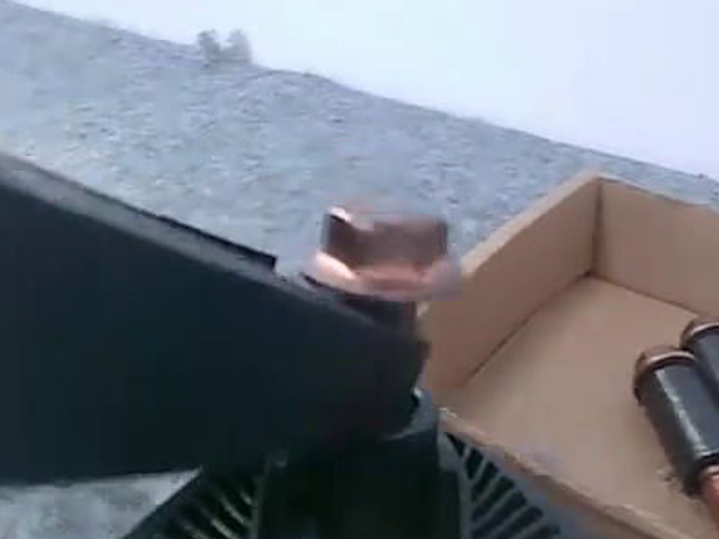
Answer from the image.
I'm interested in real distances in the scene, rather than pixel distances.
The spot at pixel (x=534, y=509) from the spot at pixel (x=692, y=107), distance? 37.4 cm
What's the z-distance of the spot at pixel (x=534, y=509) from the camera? 10.3 cm
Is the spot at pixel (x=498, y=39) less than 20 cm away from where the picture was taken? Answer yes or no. no
